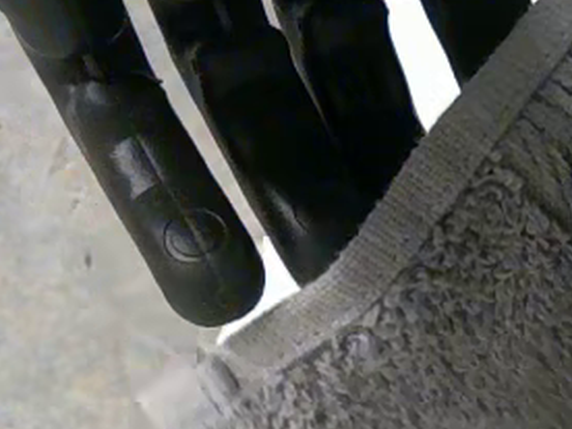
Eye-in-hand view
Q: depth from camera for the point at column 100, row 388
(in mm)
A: ~568 millimetres
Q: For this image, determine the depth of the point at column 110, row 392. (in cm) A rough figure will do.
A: ~57 centimetres
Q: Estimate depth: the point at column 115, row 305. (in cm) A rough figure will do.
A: ~57 centimetres
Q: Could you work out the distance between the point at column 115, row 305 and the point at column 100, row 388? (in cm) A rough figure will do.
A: ~6 centimetres
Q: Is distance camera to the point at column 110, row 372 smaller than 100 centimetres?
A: yes
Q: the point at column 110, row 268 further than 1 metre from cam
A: no
